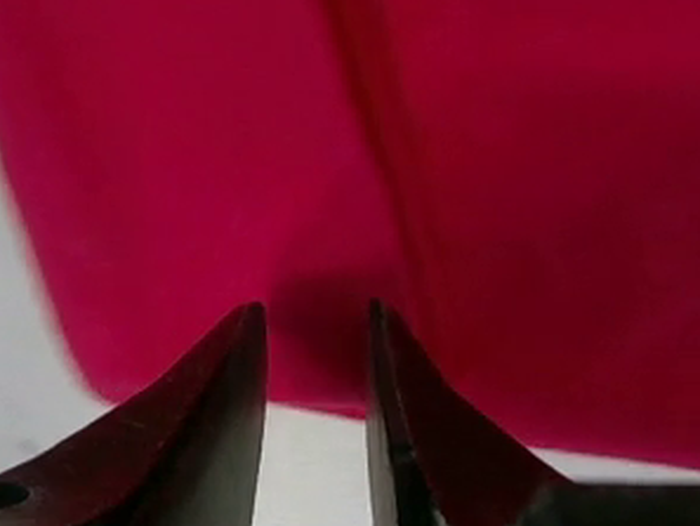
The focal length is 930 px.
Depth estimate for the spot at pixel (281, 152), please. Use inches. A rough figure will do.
6 inches.
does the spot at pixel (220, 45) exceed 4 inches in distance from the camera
Yes.
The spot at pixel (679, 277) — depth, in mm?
144 millimetres.
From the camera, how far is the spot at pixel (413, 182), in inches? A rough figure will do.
6 inches.
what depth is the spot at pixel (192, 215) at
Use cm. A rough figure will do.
17 centimetres.
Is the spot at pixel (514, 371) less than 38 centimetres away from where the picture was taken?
Yes.
